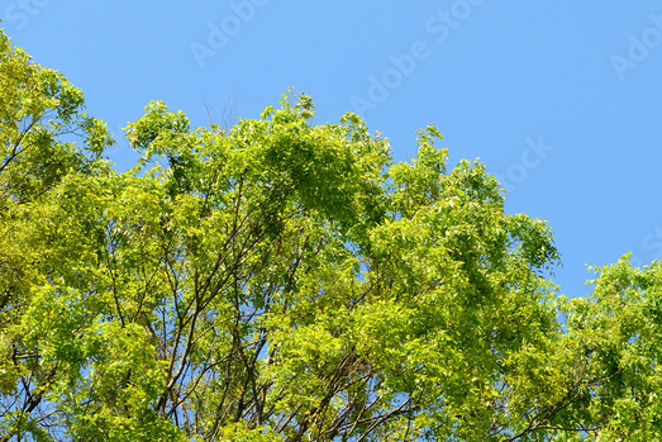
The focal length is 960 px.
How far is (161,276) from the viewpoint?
437 inches

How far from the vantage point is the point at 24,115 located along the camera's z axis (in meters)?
12.9

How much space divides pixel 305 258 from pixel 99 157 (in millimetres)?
3683

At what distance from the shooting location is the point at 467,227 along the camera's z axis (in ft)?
36.2

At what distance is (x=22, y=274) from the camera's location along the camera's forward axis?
35.6ft

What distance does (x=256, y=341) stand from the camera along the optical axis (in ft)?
38.4

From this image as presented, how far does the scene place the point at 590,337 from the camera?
1290cm

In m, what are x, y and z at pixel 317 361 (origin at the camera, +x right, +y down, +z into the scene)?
(-0.14, 1.46, 9.90)

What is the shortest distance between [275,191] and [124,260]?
74.5 inches

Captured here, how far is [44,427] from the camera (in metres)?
9.16

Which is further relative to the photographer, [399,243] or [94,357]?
[399,243]

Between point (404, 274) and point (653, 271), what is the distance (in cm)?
612

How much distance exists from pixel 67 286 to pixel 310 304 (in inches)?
111

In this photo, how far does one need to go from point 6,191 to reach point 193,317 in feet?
11.5

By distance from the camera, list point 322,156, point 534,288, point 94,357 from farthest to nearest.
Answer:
point 534,288 > point 322,156 > point 94,357

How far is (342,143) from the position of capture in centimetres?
1085

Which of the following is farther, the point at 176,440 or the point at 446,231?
the point at 446,231

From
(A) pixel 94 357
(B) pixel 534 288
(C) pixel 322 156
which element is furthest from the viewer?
(B) pixel 534 288

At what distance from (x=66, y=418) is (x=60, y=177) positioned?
4.75 metres

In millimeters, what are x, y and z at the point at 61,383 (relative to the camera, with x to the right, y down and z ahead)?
(-2489, 1498, 8813)

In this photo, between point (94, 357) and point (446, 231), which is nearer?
point (94, 357)

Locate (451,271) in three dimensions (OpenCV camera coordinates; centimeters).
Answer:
(132, 56, 1047)

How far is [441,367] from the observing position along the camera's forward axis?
9.47m
